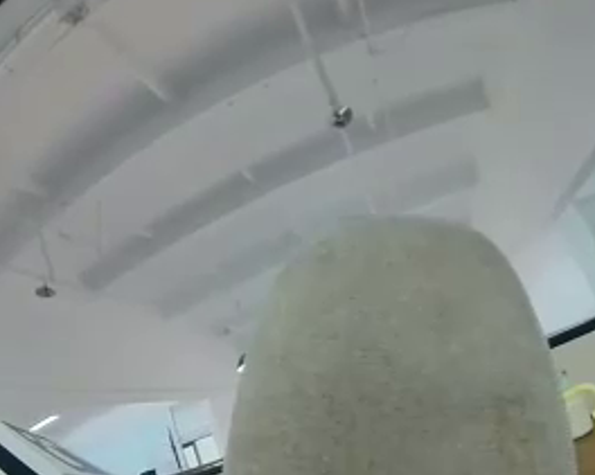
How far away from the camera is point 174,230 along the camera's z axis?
4.195 m

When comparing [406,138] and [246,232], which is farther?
[246,232]

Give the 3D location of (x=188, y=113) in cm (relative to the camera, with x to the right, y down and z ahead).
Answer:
(-88.7, -99.4, 287.2)

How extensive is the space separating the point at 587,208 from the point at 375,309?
4.602 meters

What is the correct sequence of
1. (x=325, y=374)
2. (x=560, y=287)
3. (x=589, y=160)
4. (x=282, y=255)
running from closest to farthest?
(x=325, y=374) → (x=589, y=160) → (x=560, y=287) → (x=282, y=255)

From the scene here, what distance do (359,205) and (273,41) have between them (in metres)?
2.437

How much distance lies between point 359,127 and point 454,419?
149.70 inches

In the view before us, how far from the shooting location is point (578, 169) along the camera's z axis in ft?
7.384

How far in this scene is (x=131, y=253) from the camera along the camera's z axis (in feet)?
14.080

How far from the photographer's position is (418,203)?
4747mm

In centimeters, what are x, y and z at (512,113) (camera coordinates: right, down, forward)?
(209.2, -141.7, 310.3)

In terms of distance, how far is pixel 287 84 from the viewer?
290.2 centimetres

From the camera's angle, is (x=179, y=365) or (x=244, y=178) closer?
(x=244, y=178)

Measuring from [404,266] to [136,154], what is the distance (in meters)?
3.292

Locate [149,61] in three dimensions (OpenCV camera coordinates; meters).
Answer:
(-1.109, -1.293, 2.543)

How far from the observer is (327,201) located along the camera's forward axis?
441.5 cm

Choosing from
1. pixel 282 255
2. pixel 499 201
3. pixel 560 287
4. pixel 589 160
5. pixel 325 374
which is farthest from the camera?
pixel 282 255

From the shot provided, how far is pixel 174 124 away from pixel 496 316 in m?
3.146

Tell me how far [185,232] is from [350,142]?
2.126m

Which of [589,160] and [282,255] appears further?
[282,255]

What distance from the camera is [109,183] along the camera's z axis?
125.36 inches

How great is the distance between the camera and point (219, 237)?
444.9 centimetres

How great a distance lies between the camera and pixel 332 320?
0.075 metres
